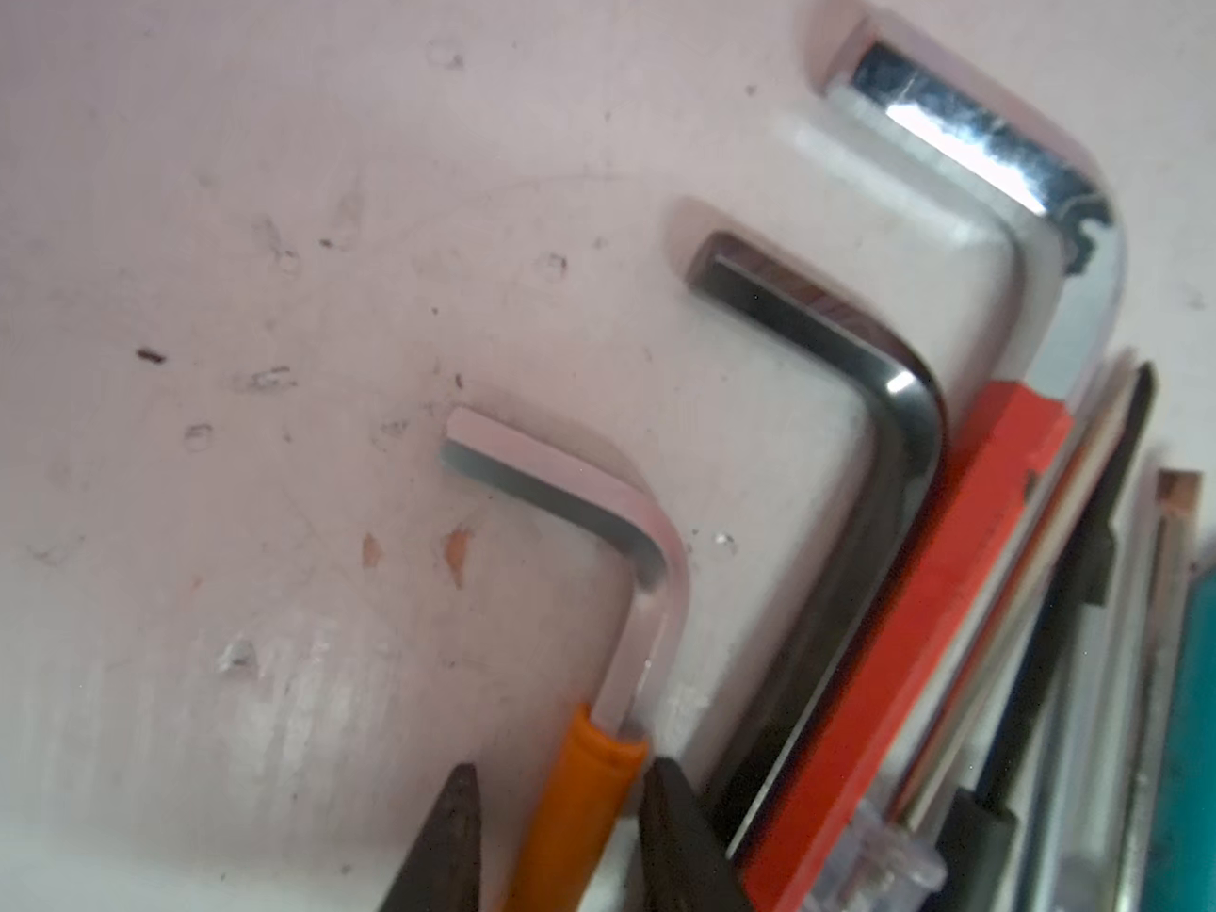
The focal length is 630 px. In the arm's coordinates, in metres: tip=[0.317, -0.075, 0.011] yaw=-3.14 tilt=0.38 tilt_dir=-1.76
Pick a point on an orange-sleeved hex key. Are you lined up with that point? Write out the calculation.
Orange-sleeved hex key: at (599, 762)
Where the gripper would land: (552, 809)
Error right in the picture ≈ 0.007 m
Error up in the picture ≈ 0.008 m
Picture right, in the arm's axes = (cos(yaw), sin(yaw)) = (cos(-3.14), sin(-3.14)) = (-1.000, -0.002)
Picture up, in the arm's axes = (-sin(yaw), cos(yaw)) = (0.002, -1.000)
Move = error right · picture right + error up · picture up = 0.007 · (-1.000, -0.002) + 0.008 · (0.002, -1.000) = (-0.007, -0.008) m
New position = tip + move = (0.317, -0.075) + (-0.007, -0.008) = (0.310, -0.083) m
Distance to move = √((-0.007)² + (-0.008)²) = 0.011 m
Lined up (within 0.02 m)? 0.011 < 0.02, so yes
